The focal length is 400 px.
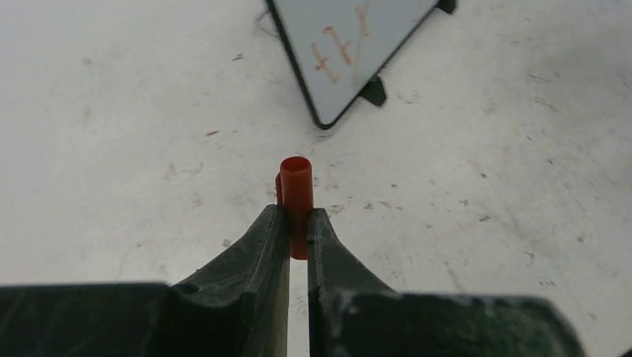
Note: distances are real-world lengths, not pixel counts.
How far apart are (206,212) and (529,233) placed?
0.31 meters

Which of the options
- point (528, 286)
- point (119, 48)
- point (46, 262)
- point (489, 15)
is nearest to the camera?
point (46, 262)

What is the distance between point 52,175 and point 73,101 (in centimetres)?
7.7

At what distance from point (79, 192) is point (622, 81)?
0.59 metres

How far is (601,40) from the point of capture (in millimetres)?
466

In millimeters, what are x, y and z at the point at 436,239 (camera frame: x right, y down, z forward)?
(112, 56, 371)

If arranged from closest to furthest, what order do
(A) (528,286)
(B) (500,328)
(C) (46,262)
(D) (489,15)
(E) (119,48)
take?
(B) (500,328) < (C) (46,262) < (A) (528,286) < (E) (119,48) < (D) (489,15)

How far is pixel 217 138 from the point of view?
1.258 ft

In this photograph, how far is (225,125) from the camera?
0.39 m

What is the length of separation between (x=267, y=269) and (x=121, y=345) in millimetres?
56

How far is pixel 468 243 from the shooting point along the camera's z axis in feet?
1.22

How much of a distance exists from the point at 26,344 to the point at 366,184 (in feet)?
1.17

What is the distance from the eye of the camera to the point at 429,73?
429 millimetres

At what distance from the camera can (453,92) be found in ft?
1.39

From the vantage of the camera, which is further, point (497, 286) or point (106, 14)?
point (106, 14)

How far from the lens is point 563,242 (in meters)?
0.38

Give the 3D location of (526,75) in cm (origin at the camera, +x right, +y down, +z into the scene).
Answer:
(23.6, -11.6, 44.0)

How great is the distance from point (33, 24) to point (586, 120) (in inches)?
23.76

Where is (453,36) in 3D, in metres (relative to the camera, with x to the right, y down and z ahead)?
(0.158, -0.162, 0.448)

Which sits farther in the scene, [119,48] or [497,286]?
[119,48]

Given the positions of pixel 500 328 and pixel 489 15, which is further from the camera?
pixel 489 15

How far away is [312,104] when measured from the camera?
13.38 inches

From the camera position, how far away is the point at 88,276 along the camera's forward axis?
0.33 metres
